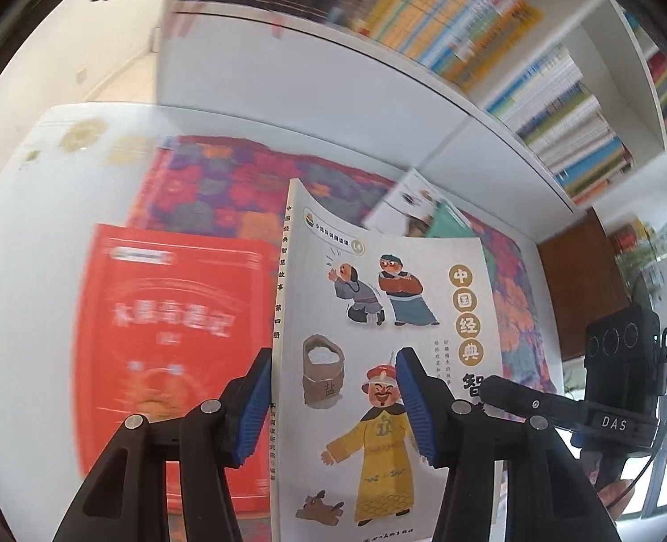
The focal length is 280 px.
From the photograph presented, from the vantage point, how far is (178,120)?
327 mm

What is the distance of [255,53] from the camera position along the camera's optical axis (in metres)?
0.28

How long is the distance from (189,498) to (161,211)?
0.946 ft

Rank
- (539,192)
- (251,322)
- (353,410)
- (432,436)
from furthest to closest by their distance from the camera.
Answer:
1. (539,192)
2. (251,322)
3. (353,410)
4. (432,436)

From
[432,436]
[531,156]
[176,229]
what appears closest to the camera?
[432,436]

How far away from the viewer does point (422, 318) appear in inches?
6.63

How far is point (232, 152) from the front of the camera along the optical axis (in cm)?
32.6

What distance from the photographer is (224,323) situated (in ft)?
0.64

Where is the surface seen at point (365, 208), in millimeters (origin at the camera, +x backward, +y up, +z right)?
(-381, 89, 45)

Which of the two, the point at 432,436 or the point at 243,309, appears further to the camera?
the point at 243,309

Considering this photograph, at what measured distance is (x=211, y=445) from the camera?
0.178 ft

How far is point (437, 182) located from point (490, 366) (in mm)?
454

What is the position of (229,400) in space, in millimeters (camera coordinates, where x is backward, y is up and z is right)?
(-76, -41, -33)

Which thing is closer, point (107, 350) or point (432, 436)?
point (432, 436)

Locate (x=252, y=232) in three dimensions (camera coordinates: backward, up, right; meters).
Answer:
(-0.289, 0.042, -0.088)

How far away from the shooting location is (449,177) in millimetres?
506

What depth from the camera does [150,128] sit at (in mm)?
303

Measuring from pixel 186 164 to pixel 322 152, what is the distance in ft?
0.69

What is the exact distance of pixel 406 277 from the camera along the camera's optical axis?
0.18 metres

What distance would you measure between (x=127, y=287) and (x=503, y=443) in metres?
0.24

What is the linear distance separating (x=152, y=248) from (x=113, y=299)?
5.4 cm

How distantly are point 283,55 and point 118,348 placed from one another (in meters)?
0.39

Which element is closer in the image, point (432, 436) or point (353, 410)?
point (432, 436)
